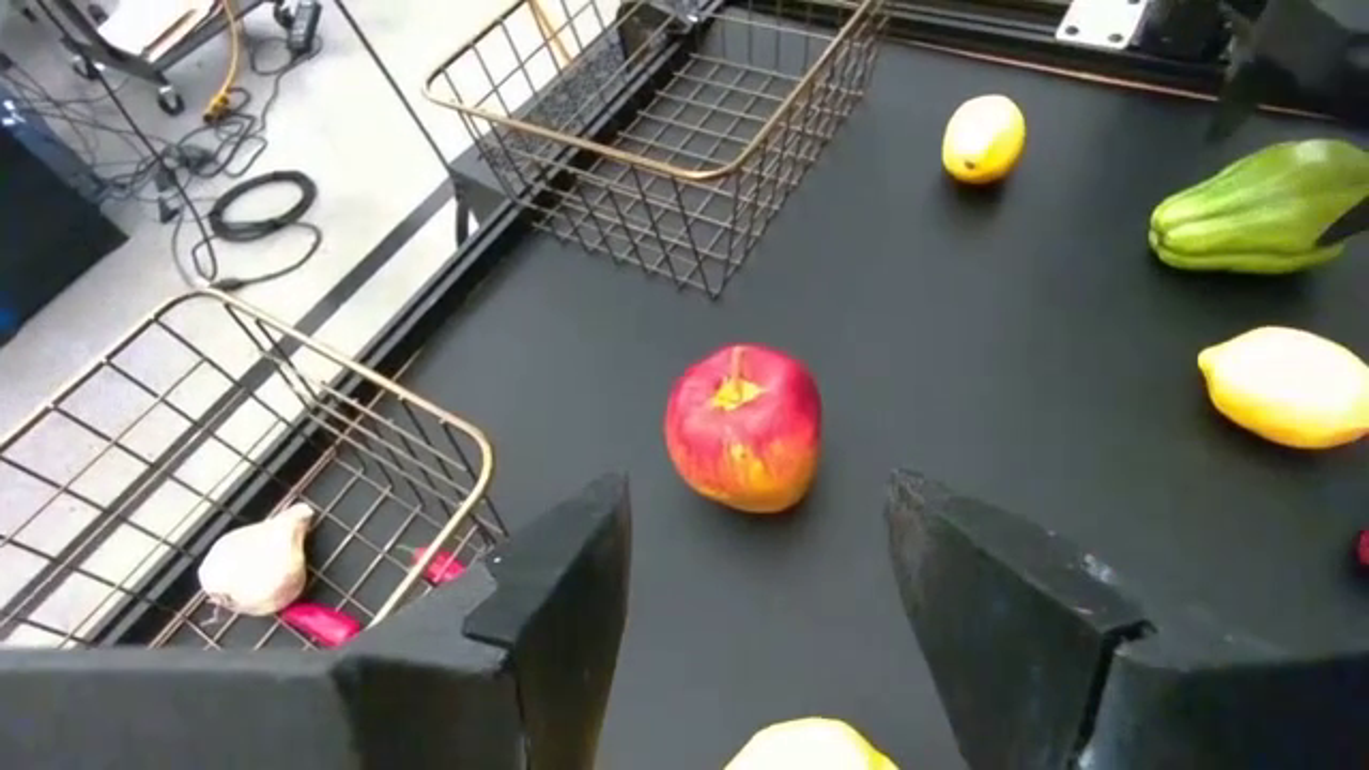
<question>What's the distance from my viewpoint to the red apple seen at (743, 428)? No need to be exact.</question>
<answer>~31 cm</answer>
<question>Judging by the image, how wide do you think the red apple seen at (743, 428) is? No need to be exact.</question>
<answer>~7 cm</answer>
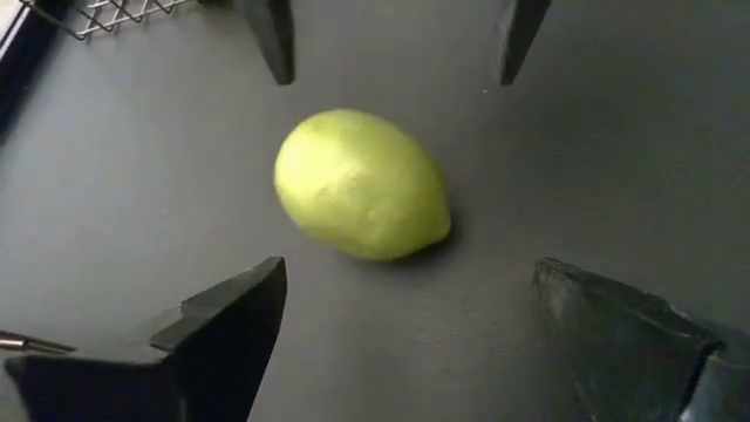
<question>What's the distance from my viewpoint to the green lime seen at (360, 185)? No need to be exact.</question>
<answer>~12 cm</answer>
<question>Judging by the image, how wide do you think the green lime seen at (360, 185) is? No need to be exact.</question>
<answer>~5 cm</answer>
